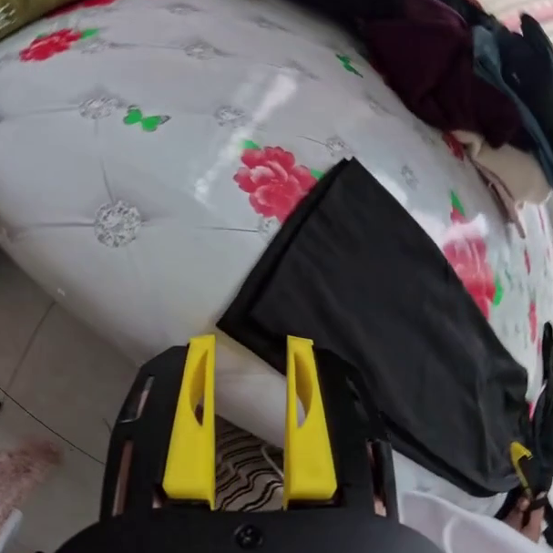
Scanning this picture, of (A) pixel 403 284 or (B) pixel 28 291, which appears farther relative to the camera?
(B) pixel 28 291

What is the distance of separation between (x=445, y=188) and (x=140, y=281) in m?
0.514

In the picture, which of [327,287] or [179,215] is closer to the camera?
[179,215]

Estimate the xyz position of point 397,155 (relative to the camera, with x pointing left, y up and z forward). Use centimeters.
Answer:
(-19.0, 19.9, 37.1)

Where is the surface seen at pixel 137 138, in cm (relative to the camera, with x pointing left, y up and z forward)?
(12.6, 13.8, 20.9)

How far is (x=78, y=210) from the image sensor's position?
177mm

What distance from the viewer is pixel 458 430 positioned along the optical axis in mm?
329

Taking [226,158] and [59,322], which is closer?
[226,158]

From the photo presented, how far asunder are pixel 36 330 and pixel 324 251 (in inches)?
49.13

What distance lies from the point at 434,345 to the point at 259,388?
0.265m

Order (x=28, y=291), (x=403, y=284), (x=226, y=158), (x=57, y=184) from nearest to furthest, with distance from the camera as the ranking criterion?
1. (x=57, y=184)
2. (x=226, y=158)
3. (x=403, y=284)
4. (x=28, y=291)

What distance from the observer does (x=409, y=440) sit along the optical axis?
0.903ft

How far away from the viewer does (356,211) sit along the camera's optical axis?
29.7 centimetres

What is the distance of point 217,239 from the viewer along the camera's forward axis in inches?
8.73

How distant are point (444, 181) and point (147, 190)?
493mm

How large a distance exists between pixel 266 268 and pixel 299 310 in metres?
0.050

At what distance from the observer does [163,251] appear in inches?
7.91

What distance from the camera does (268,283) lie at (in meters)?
0.233

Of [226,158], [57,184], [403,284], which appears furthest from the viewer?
[403,284]

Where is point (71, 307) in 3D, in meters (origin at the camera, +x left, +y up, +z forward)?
(0.186, -0.018, 0.187)

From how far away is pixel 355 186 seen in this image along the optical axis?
30.4cm

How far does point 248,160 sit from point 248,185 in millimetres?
30

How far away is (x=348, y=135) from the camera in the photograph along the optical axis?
1.083ft
